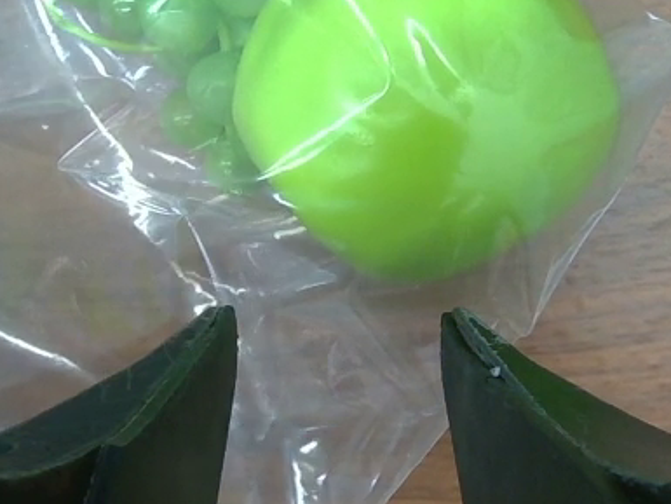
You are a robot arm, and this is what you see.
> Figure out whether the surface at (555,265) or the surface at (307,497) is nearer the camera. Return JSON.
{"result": "surface at (555,265)"}
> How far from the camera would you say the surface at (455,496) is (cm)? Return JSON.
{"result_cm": 23.0}
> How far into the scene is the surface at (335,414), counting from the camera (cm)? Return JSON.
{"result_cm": 21.9}
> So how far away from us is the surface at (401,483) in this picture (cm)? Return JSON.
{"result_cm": 23.1}
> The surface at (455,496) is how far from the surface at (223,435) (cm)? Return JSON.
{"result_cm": 12.3}
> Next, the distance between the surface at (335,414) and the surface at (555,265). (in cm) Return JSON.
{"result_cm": 8.2}
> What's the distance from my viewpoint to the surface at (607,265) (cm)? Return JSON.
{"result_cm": 19.9}
